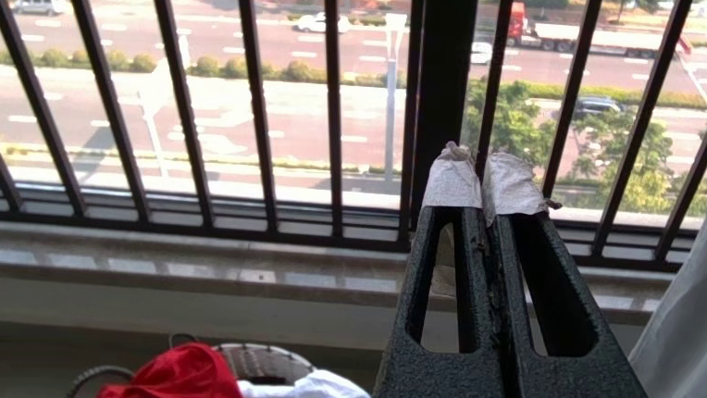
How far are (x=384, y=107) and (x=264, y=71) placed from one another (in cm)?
21.1

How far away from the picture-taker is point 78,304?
1.328 metres

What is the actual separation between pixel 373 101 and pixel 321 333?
522mm

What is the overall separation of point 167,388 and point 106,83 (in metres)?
0.507

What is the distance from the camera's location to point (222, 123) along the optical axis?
1.119 meters

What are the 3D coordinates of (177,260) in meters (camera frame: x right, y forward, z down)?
(-0.339, 1.241, 0.120)

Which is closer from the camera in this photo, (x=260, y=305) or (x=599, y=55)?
(x=599, y=55)

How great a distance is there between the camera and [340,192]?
1136 millimetres

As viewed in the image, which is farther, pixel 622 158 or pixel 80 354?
pixel 80 354

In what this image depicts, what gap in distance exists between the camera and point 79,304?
1.328 m

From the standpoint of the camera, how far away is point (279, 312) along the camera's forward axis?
125.9cm

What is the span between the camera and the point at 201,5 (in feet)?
3.153

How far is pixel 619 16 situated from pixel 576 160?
282 mm

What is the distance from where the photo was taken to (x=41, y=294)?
4.335 feet

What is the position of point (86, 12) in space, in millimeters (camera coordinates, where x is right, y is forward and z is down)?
(-405, 984, -287)

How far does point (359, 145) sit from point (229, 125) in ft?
0.766

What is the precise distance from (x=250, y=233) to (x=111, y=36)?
1.405ft

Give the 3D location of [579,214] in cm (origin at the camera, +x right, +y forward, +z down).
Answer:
(44.6, 115.0, 3.0)

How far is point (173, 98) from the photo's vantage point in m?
1.098

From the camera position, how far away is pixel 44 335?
1424 millimetres
